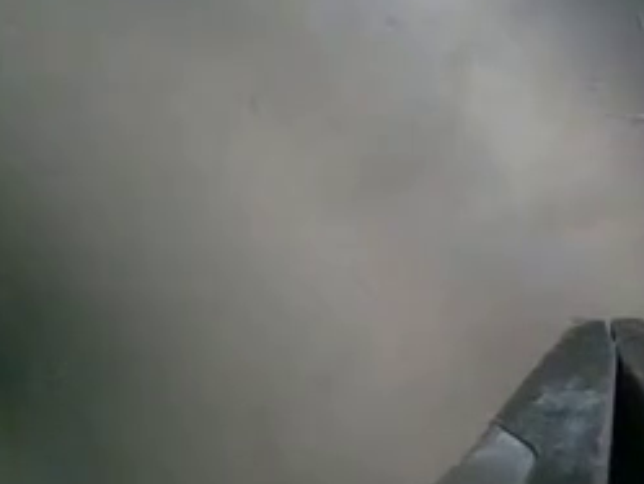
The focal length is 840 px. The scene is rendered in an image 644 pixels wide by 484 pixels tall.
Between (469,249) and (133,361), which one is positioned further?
(133,361)

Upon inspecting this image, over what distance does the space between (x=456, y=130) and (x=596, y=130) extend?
46mm

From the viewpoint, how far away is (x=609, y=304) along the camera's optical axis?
245 millimetres

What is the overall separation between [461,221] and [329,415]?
7.4 cm

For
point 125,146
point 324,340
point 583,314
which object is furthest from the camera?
point 125,146

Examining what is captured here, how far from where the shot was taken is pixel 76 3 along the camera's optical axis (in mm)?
342

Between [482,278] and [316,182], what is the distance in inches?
2.59

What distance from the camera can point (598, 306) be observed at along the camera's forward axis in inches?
9.69

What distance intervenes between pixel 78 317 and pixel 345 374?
10.0 centimetres

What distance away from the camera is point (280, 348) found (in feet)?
0.944

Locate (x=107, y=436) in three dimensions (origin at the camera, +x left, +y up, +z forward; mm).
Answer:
(68, -64, 310)

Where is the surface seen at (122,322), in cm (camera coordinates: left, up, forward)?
(6.4, -2.7, 31.3)

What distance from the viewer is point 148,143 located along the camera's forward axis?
0.320 metres

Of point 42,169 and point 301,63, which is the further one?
point 42,169

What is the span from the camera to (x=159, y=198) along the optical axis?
315 millimetres

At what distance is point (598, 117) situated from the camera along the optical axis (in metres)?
0.254

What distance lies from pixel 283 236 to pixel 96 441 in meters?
0.093

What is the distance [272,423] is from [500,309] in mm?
83

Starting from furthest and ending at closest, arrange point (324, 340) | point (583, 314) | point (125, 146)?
point (125, 146) > point (324, 340) > point (583, 314)

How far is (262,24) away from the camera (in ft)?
1.010

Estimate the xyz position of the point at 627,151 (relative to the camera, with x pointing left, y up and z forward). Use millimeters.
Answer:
(-94, 28, 249)

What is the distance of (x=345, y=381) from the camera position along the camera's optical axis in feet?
0.909

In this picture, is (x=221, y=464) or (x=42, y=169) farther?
(x=42, y=169)
